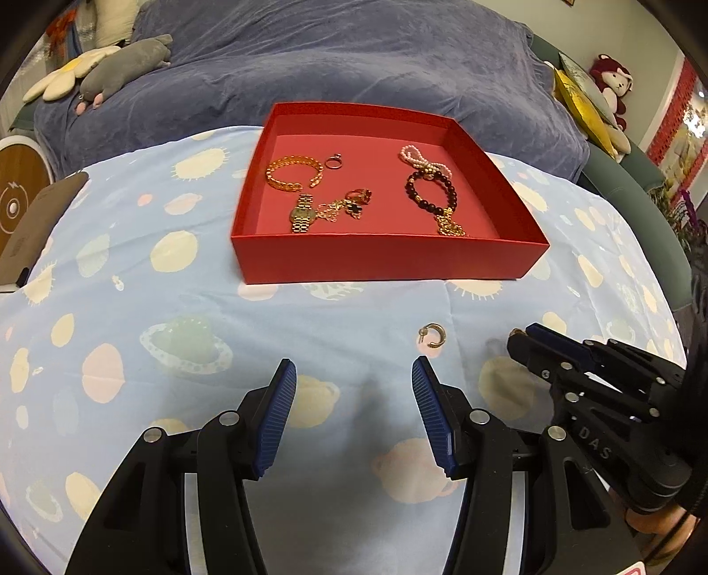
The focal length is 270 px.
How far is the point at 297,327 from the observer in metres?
0.174

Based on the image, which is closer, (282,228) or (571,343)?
(571,343)

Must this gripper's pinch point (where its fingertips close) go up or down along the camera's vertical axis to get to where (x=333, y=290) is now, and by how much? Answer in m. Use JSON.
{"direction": "up", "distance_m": 0.040}

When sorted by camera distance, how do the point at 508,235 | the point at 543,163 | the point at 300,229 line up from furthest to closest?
the point at 543,163 > the point at 508,235 > the point at 300,229

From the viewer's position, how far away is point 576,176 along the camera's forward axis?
807mm

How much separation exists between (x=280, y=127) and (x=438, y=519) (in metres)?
0.416

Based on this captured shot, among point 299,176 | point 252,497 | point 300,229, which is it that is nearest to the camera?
point 252,497

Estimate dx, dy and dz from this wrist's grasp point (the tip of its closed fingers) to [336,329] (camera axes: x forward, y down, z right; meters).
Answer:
(0.047, -0.014, -0.012)

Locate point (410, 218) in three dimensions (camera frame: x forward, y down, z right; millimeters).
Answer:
(245, -73, 51)

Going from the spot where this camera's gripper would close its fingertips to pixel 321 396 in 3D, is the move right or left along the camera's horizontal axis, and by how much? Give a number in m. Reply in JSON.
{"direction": "left", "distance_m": 0.020}

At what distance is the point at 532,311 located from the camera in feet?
0.694

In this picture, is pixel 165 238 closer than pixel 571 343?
No

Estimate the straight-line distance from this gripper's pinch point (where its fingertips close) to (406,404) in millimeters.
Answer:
51

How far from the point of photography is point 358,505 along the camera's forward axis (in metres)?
0.120

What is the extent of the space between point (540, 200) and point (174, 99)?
91.9 centimetres

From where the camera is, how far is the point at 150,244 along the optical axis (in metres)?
0.189

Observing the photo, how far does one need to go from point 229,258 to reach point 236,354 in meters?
0.078

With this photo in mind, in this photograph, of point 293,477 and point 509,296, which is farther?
point 509,296

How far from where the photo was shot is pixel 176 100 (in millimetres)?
501

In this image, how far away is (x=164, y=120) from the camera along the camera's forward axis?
1.735ft

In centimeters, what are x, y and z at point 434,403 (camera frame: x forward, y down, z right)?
(8.9, 3.7, 2.8)

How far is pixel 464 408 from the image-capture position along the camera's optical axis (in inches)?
3.30

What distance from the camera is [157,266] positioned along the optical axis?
18.0 cm

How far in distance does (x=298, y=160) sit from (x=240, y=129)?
0.427 ft

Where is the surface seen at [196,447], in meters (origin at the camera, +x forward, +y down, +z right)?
(0.067, 0.048, -0.051)

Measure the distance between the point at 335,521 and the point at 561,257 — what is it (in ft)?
1.121
